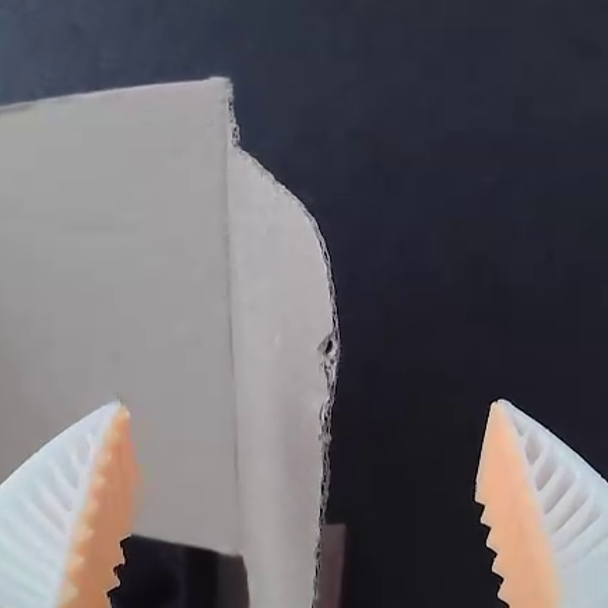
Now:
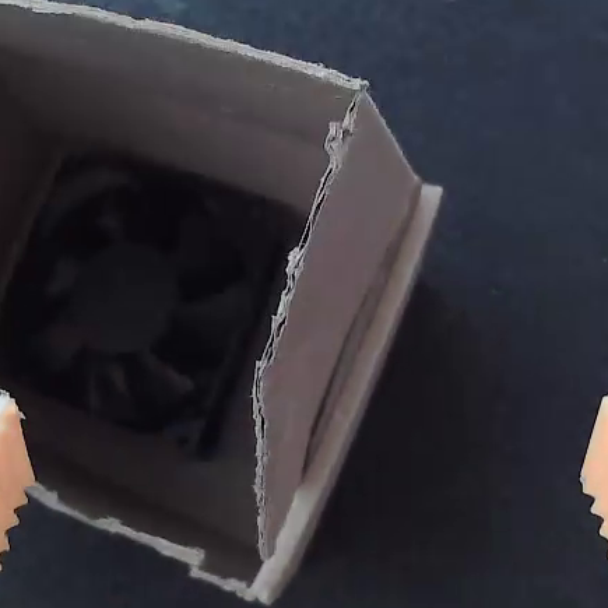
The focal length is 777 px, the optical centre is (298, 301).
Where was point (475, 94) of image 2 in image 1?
[356, 305]
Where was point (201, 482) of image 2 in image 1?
out of view
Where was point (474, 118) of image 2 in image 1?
[361, 335]
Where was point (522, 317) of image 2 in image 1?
[460, 542]
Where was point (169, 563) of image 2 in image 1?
out of view
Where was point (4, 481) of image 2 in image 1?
on the gripper
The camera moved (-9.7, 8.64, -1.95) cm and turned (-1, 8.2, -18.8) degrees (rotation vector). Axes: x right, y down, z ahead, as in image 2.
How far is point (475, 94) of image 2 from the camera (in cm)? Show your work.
In image 1: (356, 305)
Lens distortion: too large to triangulate
Depth ≈ 31.7 cm
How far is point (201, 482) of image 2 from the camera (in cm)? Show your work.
In image 1: out of view, so can't triangulate
Depth ≈ 28.7 cm
